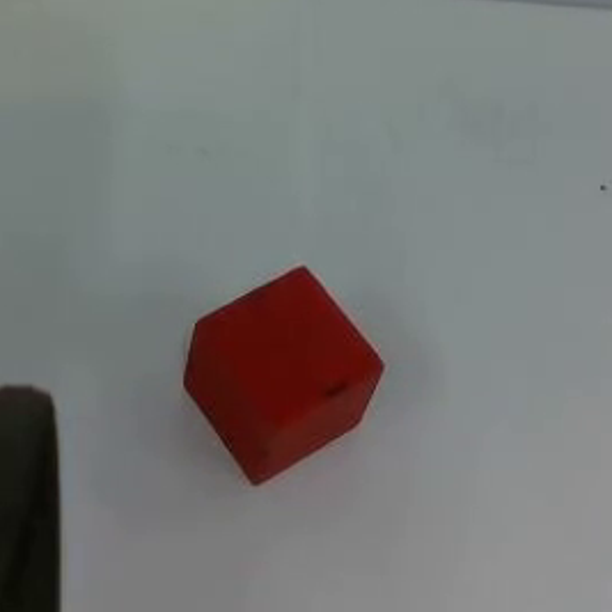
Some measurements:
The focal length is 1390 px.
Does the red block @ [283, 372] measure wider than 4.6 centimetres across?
yes
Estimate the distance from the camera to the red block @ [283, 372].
49.9 centimetres
